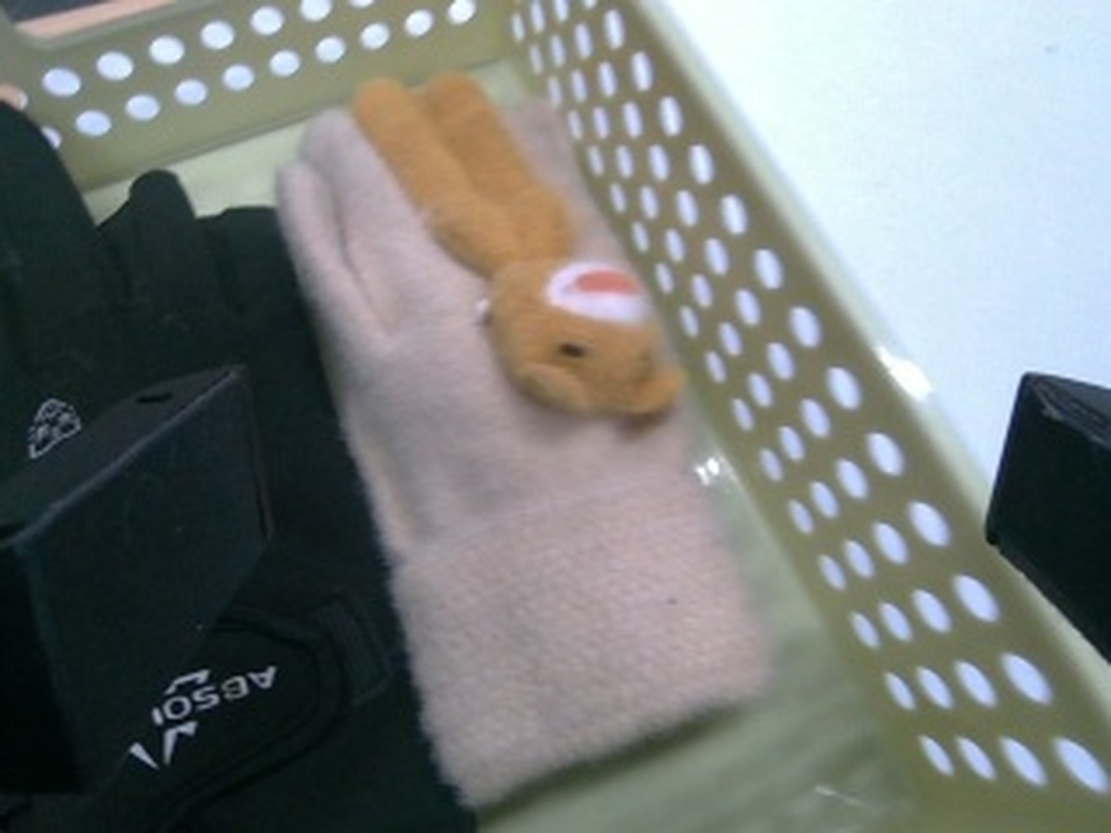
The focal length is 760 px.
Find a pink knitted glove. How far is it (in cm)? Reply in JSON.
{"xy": [539, 553], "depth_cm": 16.0}
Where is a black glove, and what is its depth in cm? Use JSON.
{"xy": [32, 296], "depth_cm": 19.1}
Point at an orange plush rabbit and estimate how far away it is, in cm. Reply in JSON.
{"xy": [539, 279], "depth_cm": 16.8}
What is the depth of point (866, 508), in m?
0.163
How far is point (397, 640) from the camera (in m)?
0.169
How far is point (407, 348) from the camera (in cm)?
17.5
